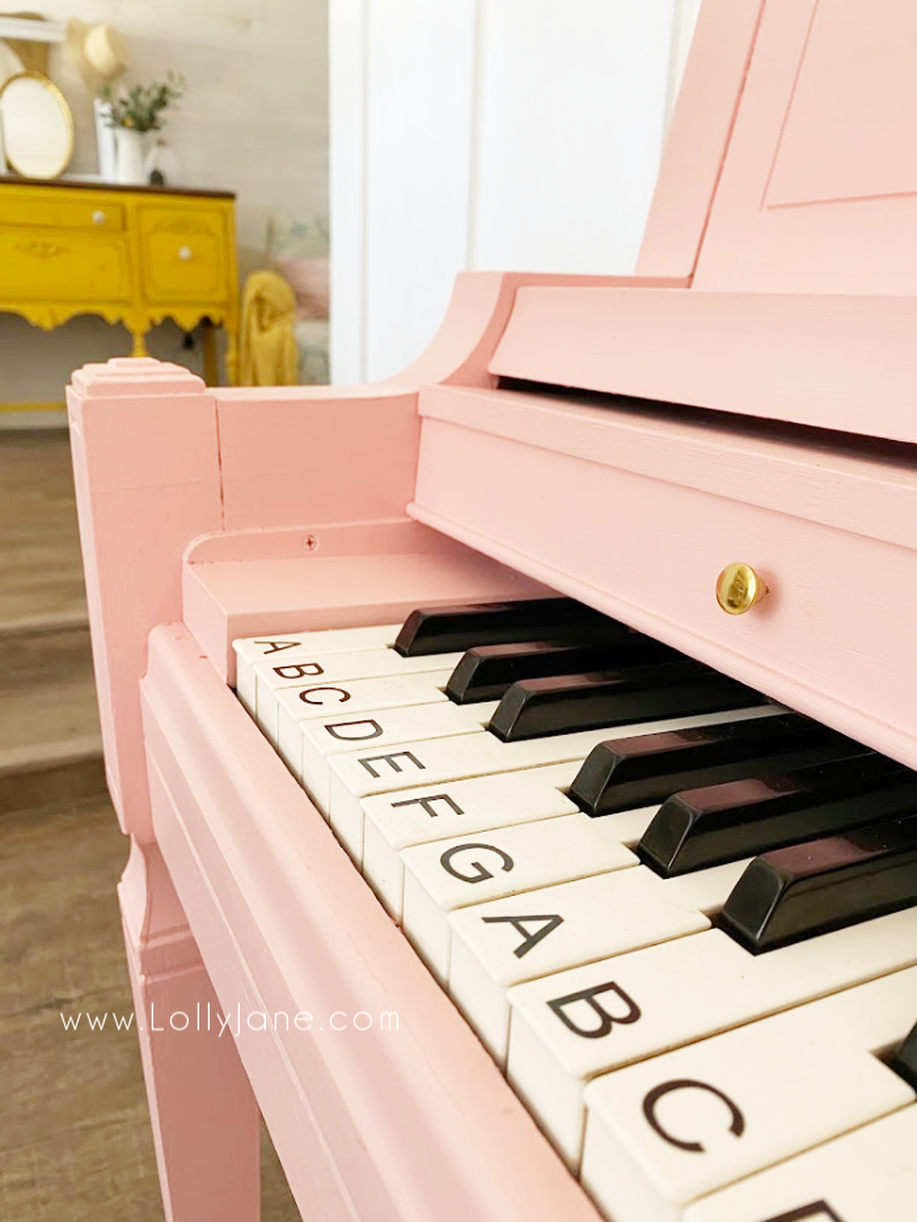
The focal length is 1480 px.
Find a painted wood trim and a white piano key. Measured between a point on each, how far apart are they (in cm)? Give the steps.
Painted wood trim: pixel (329, 582), depth ~ 58.8 cm
White piano key: pixel (463, 762), depth ~ 44.7 cm
Difference in the image plane ~ 7.8 cm
Depth difference = 58.8 - 44.7 = 14.1 cm
Total distance = sqrt(difference in the image plane**2 + depth difference**2) = sqrt(7.8**2 + 14.1**2) = 16.1 cm
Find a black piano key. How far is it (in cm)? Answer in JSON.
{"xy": [698, 759], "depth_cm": 44.1}
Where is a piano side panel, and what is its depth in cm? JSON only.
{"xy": [138, 533], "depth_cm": 58.8}
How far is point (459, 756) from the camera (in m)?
0.451
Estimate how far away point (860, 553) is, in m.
0.395
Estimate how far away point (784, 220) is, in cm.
56.0
